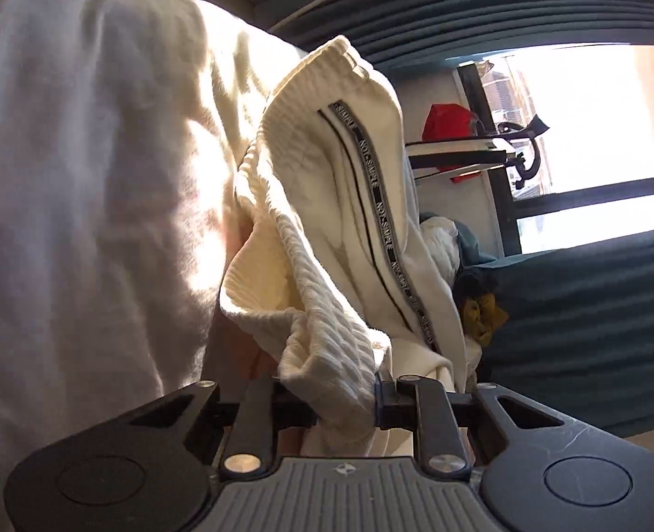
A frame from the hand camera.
Query: distance the spot at pixel (423, 3) and the spot at pixel (597, 301)
Answer in feet.
Result: They're about 5.6 ft apart.
Query: Tell me how far it is between the spot at pixel (636, 316) and the spot at pixel (523, 90). Answer in feet.
Result: roughly 4.4 ft
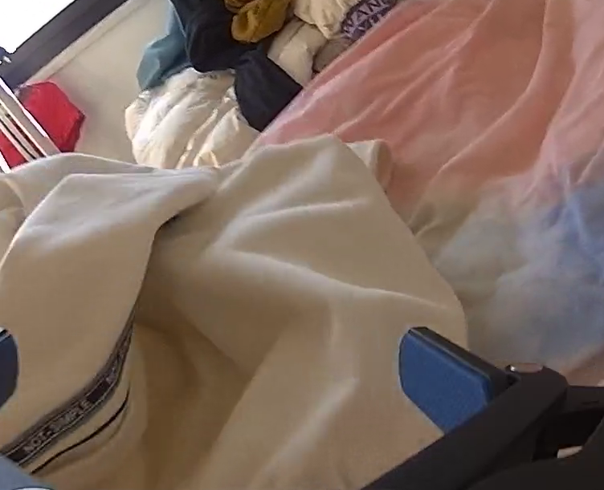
Query: distance the spot at pixel (238, 83) and the spot at pixel (92, 78)
Answer in feet.
Result: They're about 2.0 ft apart.
Query: Tell me how far it is between the spot at pixel (553, 132) and the spot at pixel (567, 2). Answer in feet.
Result: roughly 0.5 ft
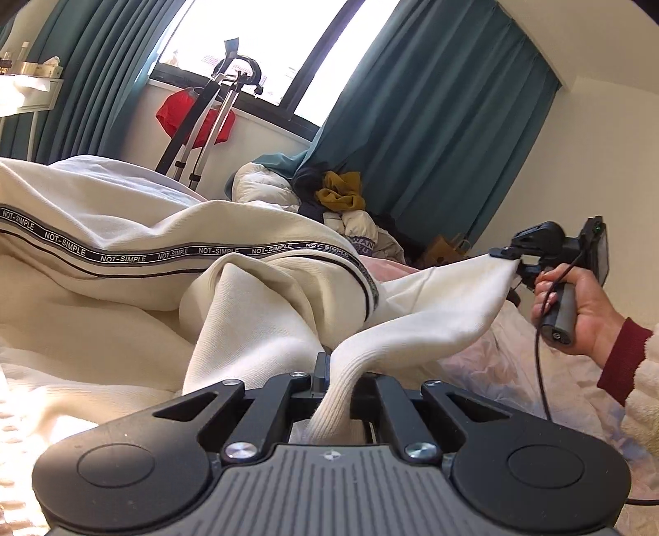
Query: distance the spot at pixel (390, 198) and the spot at pixel (564, 102)
Answer in feet.
Result: They're about 5.6 ft apart.
Query: Tell me how far it is between the spot at pixel (585, 201) and the spot at pixel (167, 74). Answer in feet.
Result: roughly 8.1 ft
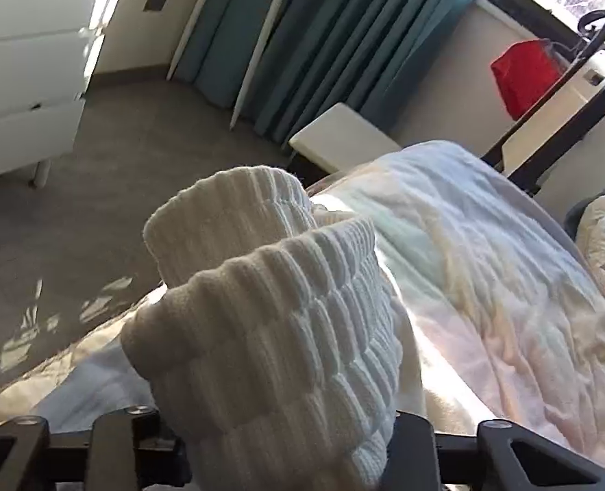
Query: distance the spot at pixel (69, 148) and the spot at pixel (600, 127)
Answer in feet.
Result: They're about 5.2 ft apart.
Query: Tell me how far it is between the spot at pixel (68, 255) and the spot at pixel (51, 112). Answer in feet.
Result: roughly 1.1 ft
